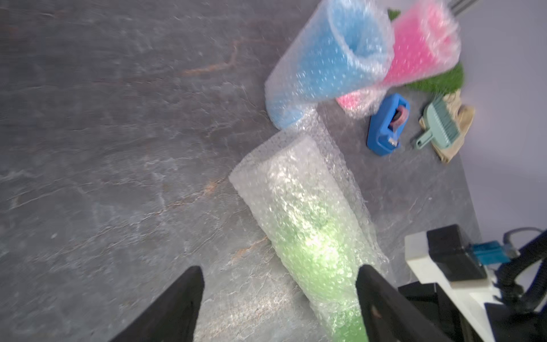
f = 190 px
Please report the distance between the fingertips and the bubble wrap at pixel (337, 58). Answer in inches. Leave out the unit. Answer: 7.4
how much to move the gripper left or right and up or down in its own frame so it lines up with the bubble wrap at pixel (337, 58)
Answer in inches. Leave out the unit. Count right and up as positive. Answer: 2.4, 3.7
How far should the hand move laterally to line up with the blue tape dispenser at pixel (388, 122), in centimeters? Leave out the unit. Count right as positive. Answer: 23.3
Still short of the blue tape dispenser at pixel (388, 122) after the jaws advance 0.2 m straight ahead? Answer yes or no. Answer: yes
